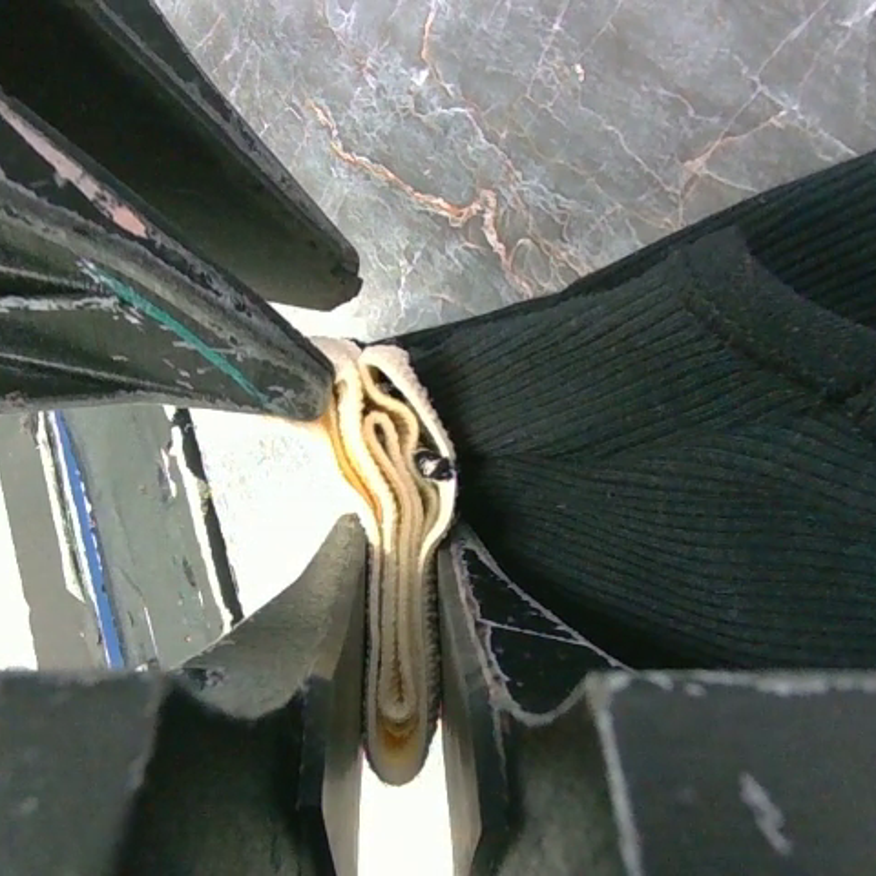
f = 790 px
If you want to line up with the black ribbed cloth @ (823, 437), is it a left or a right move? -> Right
